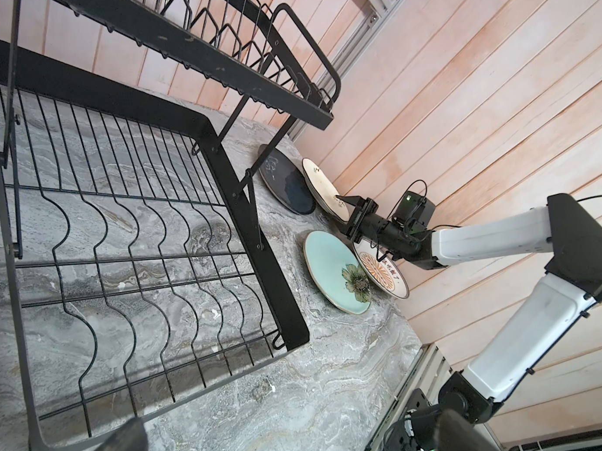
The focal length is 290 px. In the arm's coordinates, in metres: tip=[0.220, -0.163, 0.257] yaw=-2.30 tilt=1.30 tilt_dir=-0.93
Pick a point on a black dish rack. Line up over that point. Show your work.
Black dish rack: pixel (257, 247)
Going straight down, the gripper lands: below the picture
Gap right in the picture ~ 0.083 m
Gap up in the picture ~ 0.305 m
Picture right, in the arm's axes = (cos(yaw), sin(yaw)) = (cos(-2.30), sin(-2.30)) = (-0.666, -0.746)
Picture up, in the arm's axes = (-sin(yaw), cos(yaw)) = (0.746, -0.666)
Move = gap right * picture right + gap up * picture up = 0.083 * (-0.666, -0.746) + 0.305 * (0.746, -0.666) = (0.172, -0.265) m
Target = tip + move = (0.220, -0.163) + (0.172, -0.265) = (0.392, -0.428) m
Distance to move = sqrt(0.172**2 + (-0.265)**2) = 0.316 m
Lined up before moving (within 0.02 m)? 0.316 >= 0.02, so no
